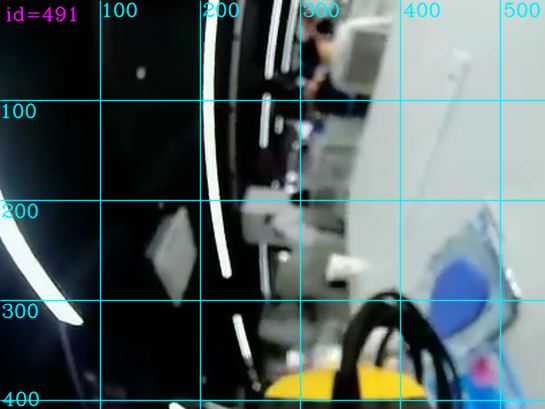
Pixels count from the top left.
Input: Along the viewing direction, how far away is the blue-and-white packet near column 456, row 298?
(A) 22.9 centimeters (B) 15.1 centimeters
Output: A
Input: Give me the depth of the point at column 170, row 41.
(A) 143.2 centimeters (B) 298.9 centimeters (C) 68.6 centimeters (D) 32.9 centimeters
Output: B
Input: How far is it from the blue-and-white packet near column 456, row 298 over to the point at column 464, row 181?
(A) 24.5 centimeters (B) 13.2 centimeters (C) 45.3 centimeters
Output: B
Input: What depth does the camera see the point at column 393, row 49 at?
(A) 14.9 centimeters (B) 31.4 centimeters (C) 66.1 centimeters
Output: C
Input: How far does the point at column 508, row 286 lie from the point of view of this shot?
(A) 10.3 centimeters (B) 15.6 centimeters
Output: B
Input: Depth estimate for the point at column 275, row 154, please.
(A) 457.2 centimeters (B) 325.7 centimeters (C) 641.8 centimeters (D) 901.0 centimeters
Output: A
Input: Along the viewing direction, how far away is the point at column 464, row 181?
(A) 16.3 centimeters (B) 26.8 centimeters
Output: B
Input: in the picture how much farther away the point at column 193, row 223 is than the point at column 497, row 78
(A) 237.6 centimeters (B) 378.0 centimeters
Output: B
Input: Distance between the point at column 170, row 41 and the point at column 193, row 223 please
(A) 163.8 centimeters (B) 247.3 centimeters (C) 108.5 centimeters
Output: B
